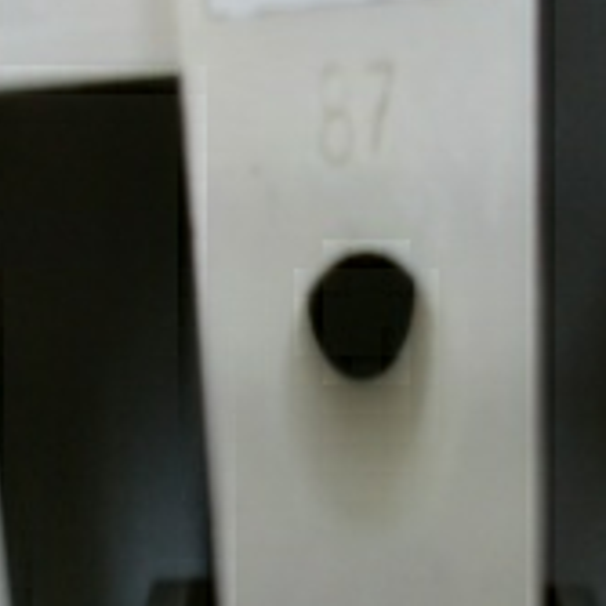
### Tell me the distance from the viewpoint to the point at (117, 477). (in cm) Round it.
9 centimeters

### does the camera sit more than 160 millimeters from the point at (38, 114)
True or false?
False

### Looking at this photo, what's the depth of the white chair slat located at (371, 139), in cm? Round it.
5 centimeters

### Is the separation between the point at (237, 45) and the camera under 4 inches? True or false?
True

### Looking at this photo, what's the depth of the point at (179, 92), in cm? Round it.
8 centimeters

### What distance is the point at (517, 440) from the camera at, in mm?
52 millimeters

